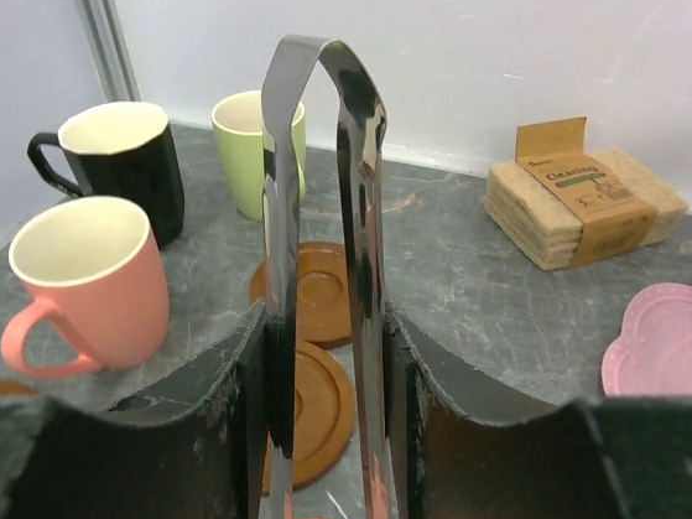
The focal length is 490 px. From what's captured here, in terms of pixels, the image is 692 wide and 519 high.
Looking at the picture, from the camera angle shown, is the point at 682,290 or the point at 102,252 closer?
the point at 102,252

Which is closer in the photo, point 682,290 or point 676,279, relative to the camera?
point 682,290

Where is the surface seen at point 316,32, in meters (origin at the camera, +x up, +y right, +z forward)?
(0.244, -0.032, 0.517)

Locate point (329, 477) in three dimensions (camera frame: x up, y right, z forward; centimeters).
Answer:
(-13.2, -1.0, 29.4)

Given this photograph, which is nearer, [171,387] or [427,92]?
[171,387]

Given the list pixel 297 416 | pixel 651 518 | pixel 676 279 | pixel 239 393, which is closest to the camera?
pixel 651 518

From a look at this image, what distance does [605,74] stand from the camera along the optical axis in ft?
1.53

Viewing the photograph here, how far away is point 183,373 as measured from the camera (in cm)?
9.1

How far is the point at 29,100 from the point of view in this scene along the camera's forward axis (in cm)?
50.8

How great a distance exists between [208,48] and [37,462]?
608 mm

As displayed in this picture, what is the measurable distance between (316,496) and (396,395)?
8.19 inches

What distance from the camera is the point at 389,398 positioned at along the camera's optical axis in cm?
12.5

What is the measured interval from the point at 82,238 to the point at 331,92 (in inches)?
13.20

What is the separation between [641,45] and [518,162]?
0.15 metres

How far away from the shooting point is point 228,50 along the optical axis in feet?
1.83

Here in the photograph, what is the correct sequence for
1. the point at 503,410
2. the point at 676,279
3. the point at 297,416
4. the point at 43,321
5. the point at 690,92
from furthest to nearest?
the point at 690,92, the point at 676,279, the point at 43,321, the point at 297,416, the point at 503,410

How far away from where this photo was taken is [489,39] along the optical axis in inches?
18.69

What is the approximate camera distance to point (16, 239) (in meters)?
0.29

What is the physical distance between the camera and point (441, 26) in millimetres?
479

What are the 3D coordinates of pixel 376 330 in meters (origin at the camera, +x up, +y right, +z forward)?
(-0.018, 0.008, 0.123)

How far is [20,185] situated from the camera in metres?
0.52

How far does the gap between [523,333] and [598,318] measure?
67 mm

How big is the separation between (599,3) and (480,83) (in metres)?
0.12
